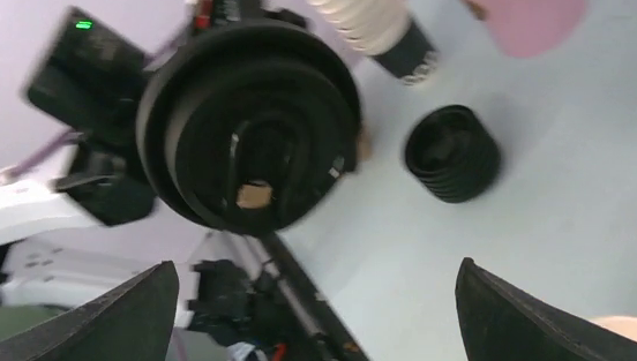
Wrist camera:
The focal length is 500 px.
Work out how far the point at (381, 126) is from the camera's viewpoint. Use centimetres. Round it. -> 72 centimetres.
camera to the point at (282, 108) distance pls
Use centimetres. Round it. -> 18 centimetres.
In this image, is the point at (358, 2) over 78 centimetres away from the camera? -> No.
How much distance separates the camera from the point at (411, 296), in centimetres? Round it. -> 55 centimetres.
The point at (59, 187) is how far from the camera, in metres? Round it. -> 0.35 metres.
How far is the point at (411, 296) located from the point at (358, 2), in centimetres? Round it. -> 34 centimetres.
